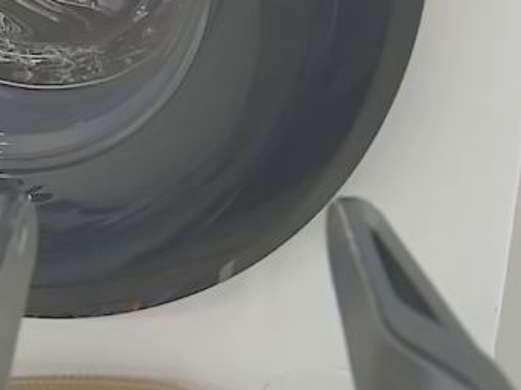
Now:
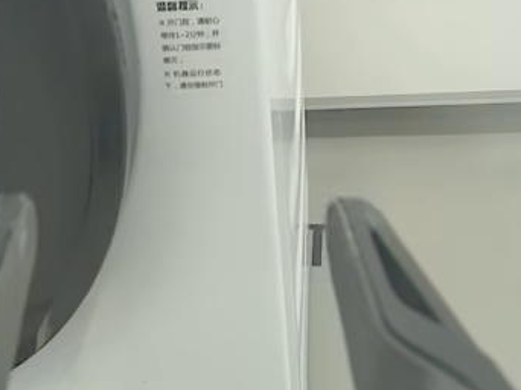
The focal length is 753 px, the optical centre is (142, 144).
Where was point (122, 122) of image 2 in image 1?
[413, 3]
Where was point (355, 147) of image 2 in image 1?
hidden
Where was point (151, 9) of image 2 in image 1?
out of view
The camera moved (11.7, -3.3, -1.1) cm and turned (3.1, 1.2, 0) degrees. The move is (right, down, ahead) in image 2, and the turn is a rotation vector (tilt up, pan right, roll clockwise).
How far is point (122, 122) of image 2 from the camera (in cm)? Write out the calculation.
Same point in image 1: (413, 3)
Lens distortion: small
With the camera's turn undone = (413, 3) rotated by (-3.1, -1.2, 0) degrees = (393, 46)
Shift in x = 393 - 122 = 271 px
Pixels from centre = 393 - 142 = 251 px
Depth = (focal length * move right - pixels from centre * move ahead) / shift = (753 * 11.7 - 251 * (-1.1)) / 271 = (8810.1 - (-276.1)) / 271 = 9086.2 / 271 = 33.5 cm
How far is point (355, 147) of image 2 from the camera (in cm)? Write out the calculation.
Same point in image 1: hidden, so can't triangulate
Depth by eye: about 107.8 cm
